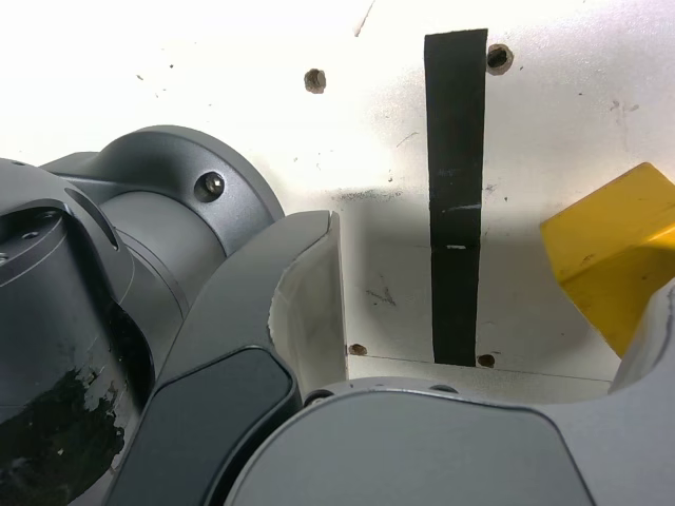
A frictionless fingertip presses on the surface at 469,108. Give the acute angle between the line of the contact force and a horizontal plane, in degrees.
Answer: about 90 deg
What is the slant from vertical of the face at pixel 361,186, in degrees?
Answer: about 90 deg
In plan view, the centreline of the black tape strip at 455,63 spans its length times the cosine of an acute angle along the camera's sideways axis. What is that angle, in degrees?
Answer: about 82 deg
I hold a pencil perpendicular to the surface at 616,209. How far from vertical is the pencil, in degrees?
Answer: about 89 deg
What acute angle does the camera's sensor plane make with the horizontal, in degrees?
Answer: about 35 deg
